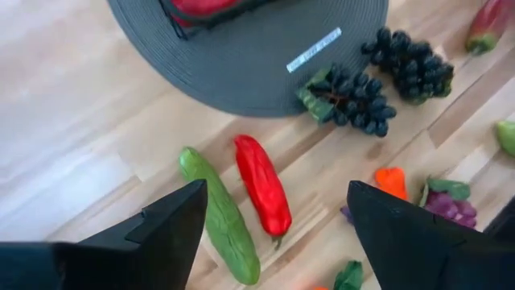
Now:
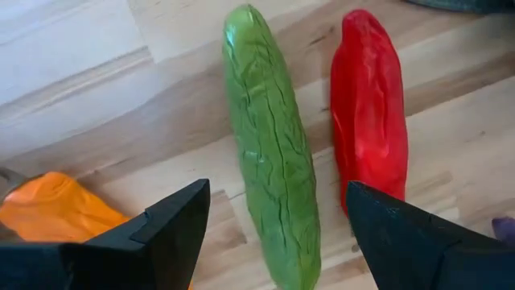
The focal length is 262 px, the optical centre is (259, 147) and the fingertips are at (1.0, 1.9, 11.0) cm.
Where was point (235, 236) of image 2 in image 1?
[210, 264]
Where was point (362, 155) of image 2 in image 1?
[262, 199]
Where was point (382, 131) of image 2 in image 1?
[268, 185]
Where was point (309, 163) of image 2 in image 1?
[237, 211]
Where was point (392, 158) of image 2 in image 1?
[275, 197]
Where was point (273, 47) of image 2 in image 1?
[204, 163]
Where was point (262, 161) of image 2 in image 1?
[214, 218]
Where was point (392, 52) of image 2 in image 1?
[260, 148]
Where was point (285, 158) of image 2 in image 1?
[224, 213]
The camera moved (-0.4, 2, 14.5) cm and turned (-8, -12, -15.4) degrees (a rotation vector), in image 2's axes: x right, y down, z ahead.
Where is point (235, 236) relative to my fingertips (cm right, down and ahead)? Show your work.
In image 1: (210, 264)
Lens distortion: small, but the parallax is too slight for a reliable depth
Estimated depth: about 17.9 cm
Right of the camera = (x - centre x) * depth / focal length = (235 - 259) * 17.9 / 262 = -1.6 cm
Down from the camera = (y - centre y) * depth / focal length = (236 - 147) * 17.9 / 262 = 6.1 cm
From the fingertips = (right, down, depth) - fingertips = (-1.6, 6.1, 17.9) - (1.0, 1.9, 11.0) = (-2.6, 4.2, 6.9) cm
Between the fingers? no
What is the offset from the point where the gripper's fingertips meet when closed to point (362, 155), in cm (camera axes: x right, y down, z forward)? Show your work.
In image 1: (262, 199)
Lens distortion: small
Without the rotation = (262, 199) rotated by (8, 12, 15.4) degrees = (307, 169)
Parallax in x = 307 - 362 = -55 px
Pixels from centre = 307 - 259 = 48 px
Depth = (focal length * move right - pixels from centre * move ahead) / parallax = (262 * (-0.4) - 48 * 14.5) / (-55) = (-104.8 - 696) / (-55) = -800.8 / (-55) = 14.6 cm
Right of the camera = (x - centre x) * depth / focal length = (362 - 259) * 14.6 / 262 = 5.7 cm
Down from the camera = (y - centre y) * depth / focal length = (155 - 147) * 14.6 / 262 = 0.4 cm
From the fingertips = (right, down, depth) - fingertips = (5.7, 0.4, 14.6) - (1.0, 1.9, 11.0) = (4.7, -1.5, 3.6) cm
Between the fingers? no
